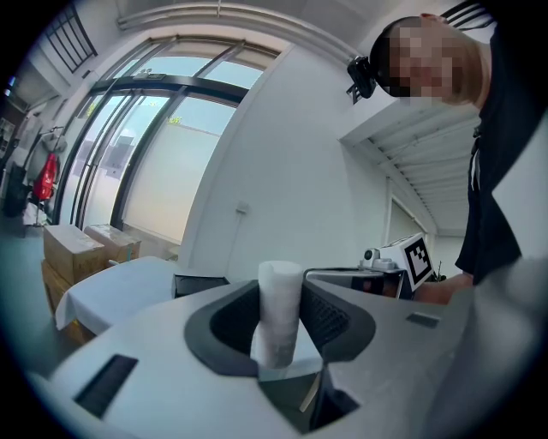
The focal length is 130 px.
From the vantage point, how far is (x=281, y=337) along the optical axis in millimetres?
81

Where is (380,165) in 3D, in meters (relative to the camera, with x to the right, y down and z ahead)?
(1.500, -0.763, 1.471)

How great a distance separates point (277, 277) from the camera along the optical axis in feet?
0.28

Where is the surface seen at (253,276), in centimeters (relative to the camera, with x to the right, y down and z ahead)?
(-17.9, 47.9, 100.1)

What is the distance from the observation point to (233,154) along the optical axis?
97.4 centimetres

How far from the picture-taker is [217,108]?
125.2cm

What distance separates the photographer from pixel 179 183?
1.13m

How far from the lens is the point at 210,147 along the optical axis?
1.22m

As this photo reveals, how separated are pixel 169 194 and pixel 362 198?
217.7cm

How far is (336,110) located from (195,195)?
77.97 inches

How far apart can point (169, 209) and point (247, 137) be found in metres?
1.05

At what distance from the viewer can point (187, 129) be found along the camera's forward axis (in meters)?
1.15

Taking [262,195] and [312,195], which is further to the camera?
[312,195]

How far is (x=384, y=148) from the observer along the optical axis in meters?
1.34

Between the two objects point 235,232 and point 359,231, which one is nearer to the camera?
point 235,232

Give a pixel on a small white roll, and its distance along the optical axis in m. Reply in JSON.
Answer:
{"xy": [278, 315], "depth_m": 0.083}

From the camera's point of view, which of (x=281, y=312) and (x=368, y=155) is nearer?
(x=281, y=312)

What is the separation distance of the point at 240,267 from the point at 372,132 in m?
1.84
